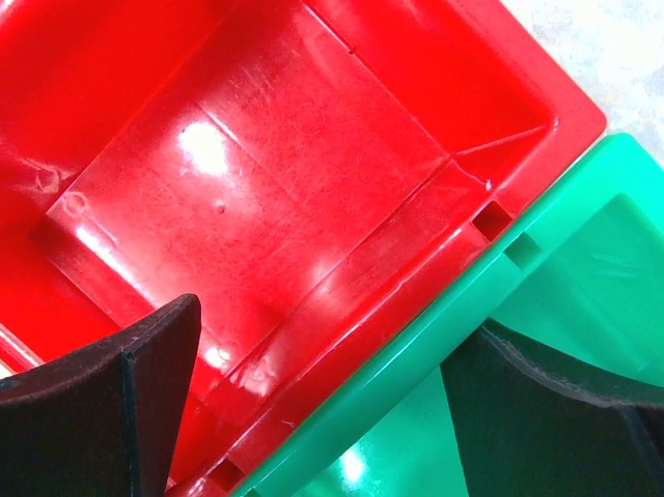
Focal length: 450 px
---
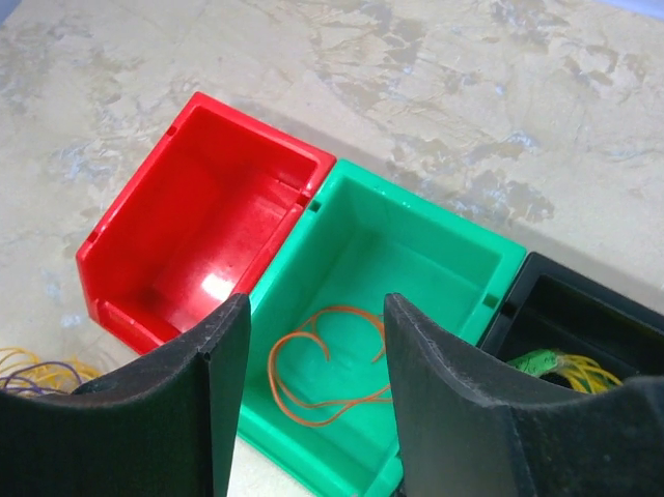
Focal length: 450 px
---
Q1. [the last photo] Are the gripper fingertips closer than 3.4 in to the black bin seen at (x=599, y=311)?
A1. no

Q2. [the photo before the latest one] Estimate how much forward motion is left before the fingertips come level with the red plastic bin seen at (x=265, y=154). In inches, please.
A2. 2.4

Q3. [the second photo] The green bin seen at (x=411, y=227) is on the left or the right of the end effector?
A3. right

